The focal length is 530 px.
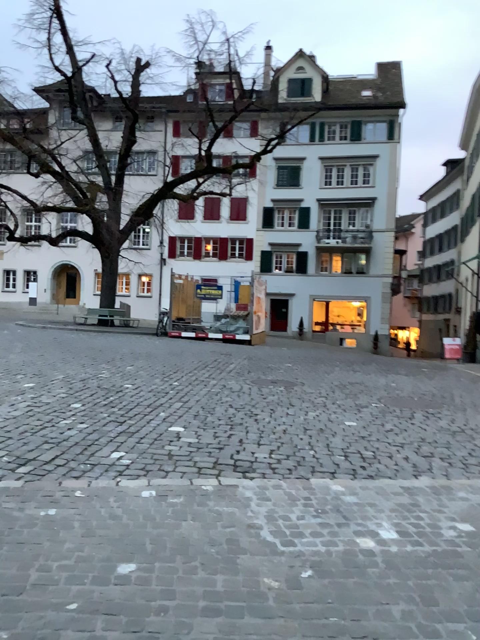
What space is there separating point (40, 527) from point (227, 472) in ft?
5.20

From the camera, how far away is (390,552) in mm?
2912

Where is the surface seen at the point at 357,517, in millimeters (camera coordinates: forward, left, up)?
(3375, -760, -1311)

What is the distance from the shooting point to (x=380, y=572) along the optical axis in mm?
2686

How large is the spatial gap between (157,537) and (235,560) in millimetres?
481

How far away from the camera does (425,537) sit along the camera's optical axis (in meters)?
3.14

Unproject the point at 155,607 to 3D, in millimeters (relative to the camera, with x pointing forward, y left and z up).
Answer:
(2266, 362, -1268)

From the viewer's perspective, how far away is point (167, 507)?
336 centimetres

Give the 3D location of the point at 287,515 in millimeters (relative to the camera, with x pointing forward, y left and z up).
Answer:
(3346, -308, -1284)

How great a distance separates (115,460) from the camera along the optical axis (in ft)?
14.2

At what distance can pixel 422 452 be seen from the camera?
191 inches

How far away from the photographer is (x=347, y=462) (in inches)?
178

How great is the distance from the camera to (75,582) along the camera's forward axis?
2398 millimetres

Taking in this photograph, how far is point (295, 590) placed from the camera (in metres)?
2.46
